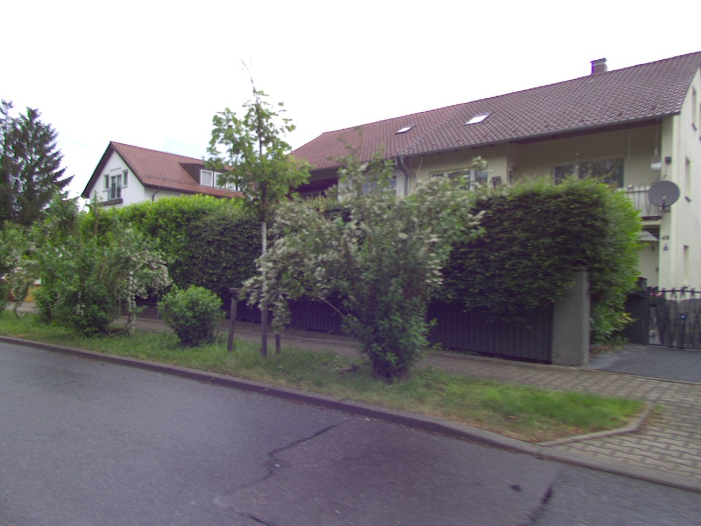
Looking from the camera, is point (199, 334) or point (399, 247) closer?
point (399, 247)

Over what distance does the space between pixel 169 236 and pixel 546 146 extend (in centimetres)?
1337

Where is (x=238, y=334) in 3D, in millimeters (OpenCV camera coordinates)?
(-2439, 1511, 10845)

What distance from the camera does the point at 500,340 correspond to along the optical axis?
8067 mm

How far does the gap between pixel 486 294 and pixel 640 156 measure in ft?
39.0

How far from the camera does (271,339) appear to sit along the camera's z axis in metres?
10.3

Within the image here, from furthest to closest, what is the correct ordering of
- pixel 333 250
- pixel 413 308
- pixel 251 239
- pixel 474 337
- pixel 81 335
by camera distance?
pixel 251 239
pixel 81 335
pixel 474 337
pixel 413 308
pixel 333 250

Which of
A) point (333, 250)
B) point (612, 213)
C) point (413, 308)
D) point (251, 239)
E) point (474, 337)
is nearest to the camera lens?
point (333, 250)

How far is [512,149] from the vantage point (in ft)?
61.3

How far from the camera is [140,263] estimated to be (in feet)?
30.7

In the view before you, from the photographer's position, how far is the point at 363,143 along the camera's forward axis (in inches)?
193

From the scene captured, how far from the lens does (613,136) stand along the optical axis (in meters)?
17.3

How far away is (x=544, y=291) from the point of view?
24.3 ft

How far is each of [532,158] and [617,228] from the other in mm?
12564

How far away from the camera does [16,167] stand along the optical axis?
36478 millimetres

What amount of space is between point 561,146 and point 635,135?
7.17 feet

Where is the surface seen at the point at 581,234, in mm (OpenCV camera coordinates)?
(3141, -377, 7262)

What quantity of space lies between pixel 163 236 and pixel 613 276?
34.5 ft

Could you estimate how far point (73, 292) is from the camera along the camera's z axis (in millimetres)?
9025

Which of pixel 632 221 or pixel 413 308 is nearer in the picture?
pixel 413 308

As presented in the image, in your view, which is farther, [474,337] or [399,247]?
[474,337]

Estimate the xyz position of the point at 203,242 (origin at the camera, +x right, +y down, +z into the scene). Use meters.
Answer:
(-3.65, -0.50, 12.23)

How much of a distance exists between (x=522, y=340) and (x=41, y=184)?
46.0 metres
